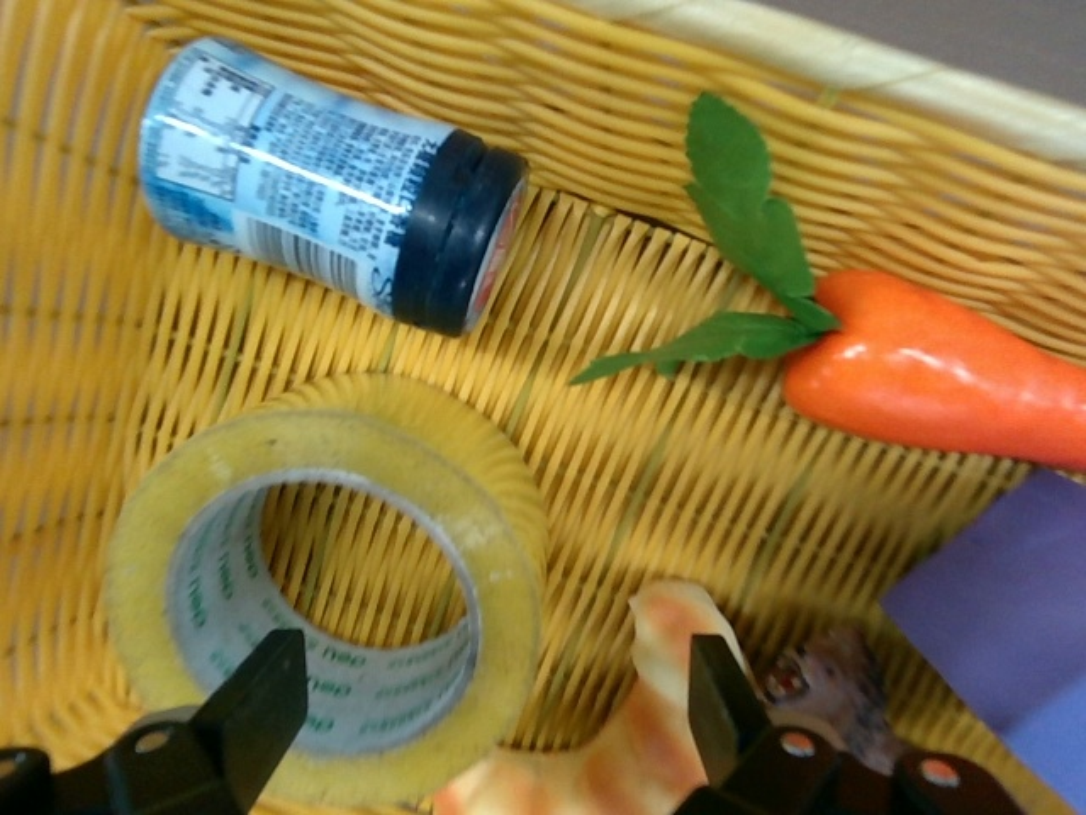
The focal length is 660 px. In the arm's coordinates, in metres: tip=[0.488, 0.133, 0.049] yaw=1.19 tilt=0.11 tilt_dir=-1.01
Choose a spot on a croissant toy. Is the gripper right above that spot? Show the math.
Croissant toy: at (669, 715)
Going straight down, the gripper lands at: (504, 649)
Gap right in the picture ≈ 0.044 m
Gap up in the picture ≈ -0.032 m
Picture right, in the arm's axes = (cos(yaw), sin(yaw)) = (cos(1.19), sin(1.19)) = (0.372, 0.928)
Picture up, in the arm's axes = (-sin(yaw), cos(yaw)) = (-0.928, 0.372)
Move = gap right * picture right + gap up * picture up = 0.044 * (0.372, 0.928) + (-0.032) * (-0.928, 0.372) = (0.046, 0.029) m
New position = tip + move = (0.488, 0.133) + (0.046, 0.029) = (0.534, 0.162) m
Length of the move = sqrt(0.046^2 + 0.029^2) = 0.054 m
Lined up (within 0.02 m)? 0.054 >= 0.02, so no
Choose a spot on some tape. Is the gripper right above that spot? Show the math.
Tape: at (321, 595)
Going straight down, the gripper lands at: (504, 649)
Gap right in the picture ≈ -0.068 m
Gap up in the picture ≈ -0.013 m (measured parallel to the ground, though from here the point appears above the landing spot)
Picture right, in the arm's axes = (cos(yaw), sin(yaw)) = (cos(1.19), sin(1.19)) = (0.372, 0.928)
Picture up, in the arm's axes = (-sin(yaw), cos(yaw)) = (-0.928, 0.372)
Move = gap right * picture right + gap up * picture up = -0.068 * (0.372, 0.928) + (-0.013) * (-0.928, 0.372) = (-0.013, -0.068) m
New position = tip + move = (0.488, 0.133) + (-0.013, -0.068) = (0.475, 0.065) m
Length of the move = sqrt((-0.013)^2 + (-0.068)^2) = 0.069 m
Lined up (within 0.02 m)? 0.069 >= 0.02, so no
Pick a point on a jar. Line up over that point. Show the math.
Jar: at (321, 180)
Going straight down, the gripper lands at: (504, 649)
Gap right in the picture ≈ -0.036 m
Gap up in the picture ≈ 0.112 m
Picture right, in the arm's axes = (cos(yaw), sin(yaw)) = (cos(1.19), sin(1.19)) = (0.372, 0.928)
Picture up, in the arm's axes = (-sin(yaw), cos(yaw)) = (-0.928, 0.372)
Move = gap right * picture right + gap up * picture up = -0.036 * (0.372, 0.928) + 0.112 * (-0.928, 0.372) = (-0.117, 0.008) m
New position = tip + move = (0.488, 0.133) + (-0.117, 0.008) = (0.371, 0.141) m
Length of the move = sqrt((-0.117)^2 + 0.008^2) = 0.117 m
Lined up to begin with (within 0.02 m)? 0.117 >= 0.02, so no
